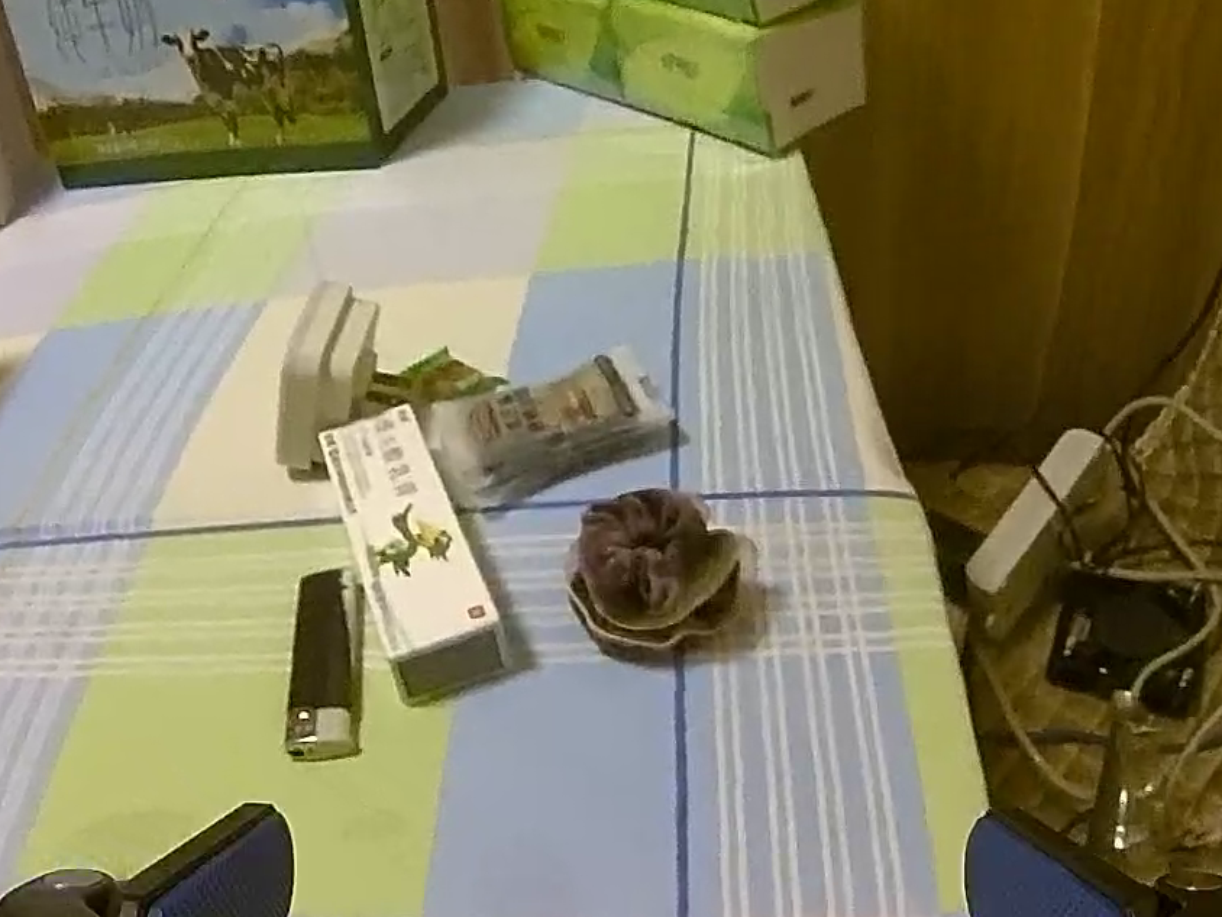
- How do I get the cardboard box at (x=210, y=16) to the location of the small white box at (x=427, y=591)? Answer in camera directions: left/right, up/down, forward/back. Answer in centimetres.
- Right: 19.4cm, down: 34.9cm, back: 22.7cm
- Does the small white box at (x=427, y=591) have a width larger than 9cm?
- No
